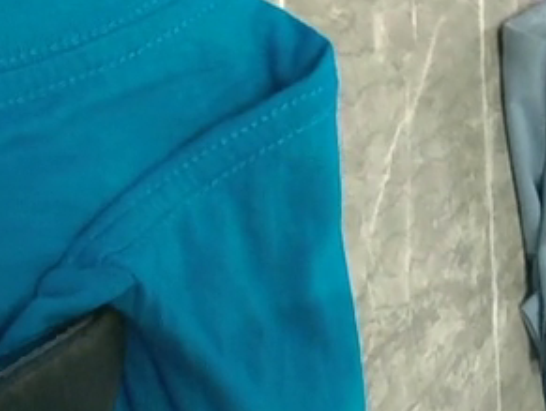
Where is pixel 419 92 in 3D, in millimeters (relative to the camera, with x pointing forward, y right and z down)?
(281, 57, -43)

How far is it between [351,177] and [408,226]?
0.038m

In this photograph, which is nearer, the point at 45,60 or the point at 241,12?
the point at 45,60

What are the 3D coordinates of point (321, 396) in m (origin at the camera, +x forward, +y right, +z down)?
(0.189, 0.013, 0.050)

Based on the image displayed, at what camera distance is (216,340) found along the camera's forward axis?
166 millimetres

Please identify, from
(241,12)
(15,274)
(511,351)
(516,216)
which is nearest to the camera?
(15,274)

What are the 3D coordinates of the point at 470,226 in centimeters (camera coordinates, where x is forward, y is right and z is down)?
(30.3, 8.3, 0.9)

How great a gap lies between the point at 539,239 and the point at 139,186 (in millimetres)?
240

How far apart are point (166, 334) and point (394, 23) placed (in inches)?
6.47

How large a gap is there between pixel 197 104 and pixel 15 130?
0.147 feet

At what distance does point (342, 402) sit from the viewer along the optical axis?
195mm

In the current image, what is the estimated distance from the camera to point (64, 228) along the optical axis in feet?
0.481

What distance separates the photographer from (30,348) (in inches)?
4.85

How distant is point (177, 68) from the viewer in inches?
6.74

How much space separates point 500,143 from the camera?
33.9 cm

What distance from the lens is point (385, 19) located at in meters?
0.266

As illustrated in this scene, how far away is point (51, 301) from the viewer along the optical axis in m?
0.138

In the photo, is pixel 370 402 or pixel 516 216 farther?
pixel 516 216

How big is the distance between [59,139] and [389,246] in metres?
0.133

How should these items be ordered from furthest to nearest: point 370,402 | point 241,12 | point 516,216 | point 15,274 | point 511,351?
1. point 516,216
2. point 511,351
3. point 370,402
4. point 241,12
5. point 15,274

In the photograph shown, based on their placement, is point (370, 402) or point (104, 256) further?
point (370, 402)

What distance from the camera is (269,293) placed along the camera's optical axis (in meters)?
0.178

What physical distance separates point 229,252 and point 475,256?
0.544 ft
